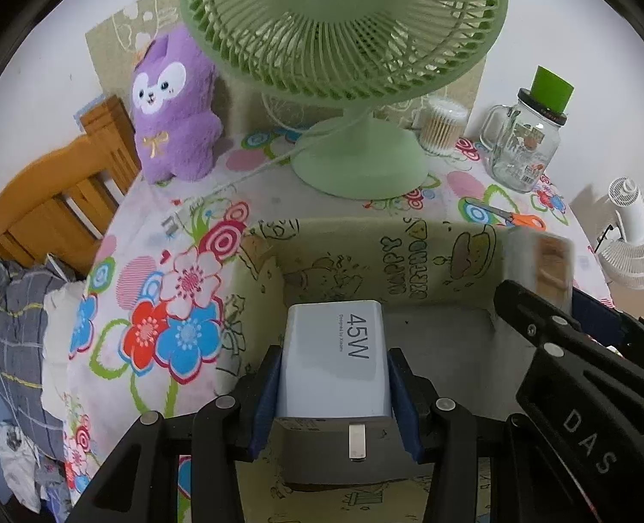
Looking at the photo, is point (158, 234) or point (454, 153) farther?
point (454, 153)

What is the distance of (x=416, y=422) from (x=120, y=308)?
286 millimetres

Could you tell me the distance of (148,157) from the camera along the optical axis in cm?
27.6

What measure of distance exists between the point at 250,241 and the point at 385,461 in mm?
166

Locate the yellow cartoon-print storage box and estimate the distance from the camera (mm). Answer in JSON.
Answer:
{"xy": [372, 259], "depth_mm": 149}

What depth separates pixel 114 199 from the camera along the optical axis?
17.36 inches

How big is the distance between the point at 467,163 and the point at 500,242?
254 millimetres

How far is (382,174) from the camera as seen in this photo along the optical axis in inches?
11.15

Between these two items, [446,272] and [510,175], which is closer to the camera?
[446,272]

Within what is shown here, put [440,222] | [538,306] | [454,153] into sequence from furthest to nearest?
[454,153]
[440,222]
[538,306]

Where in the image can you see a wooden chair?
(50, 208)

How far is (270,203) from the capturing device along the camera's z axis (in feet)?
0.92

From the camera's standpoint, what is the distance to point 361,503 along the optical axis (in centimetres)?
9.2

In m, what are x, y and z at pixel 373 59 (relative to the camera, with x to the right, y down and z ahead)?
(0.030, -0.129, 0.128)

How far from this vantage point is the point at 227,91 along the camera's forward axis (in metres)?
0.32

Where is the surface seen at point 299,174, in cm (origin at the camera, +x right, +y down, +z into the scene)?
(-2.7, -10.4, 30.2)

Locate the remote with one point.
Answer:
(539,263)

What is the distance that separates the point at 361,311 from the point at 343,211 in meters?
0.17

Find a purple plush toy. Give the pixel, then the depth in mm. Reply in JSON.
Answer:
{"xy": [171, 112], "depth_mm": 241}

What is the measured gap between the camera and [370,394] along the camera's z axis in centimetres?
9.0

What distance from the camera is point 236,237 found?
25.7 centimetres
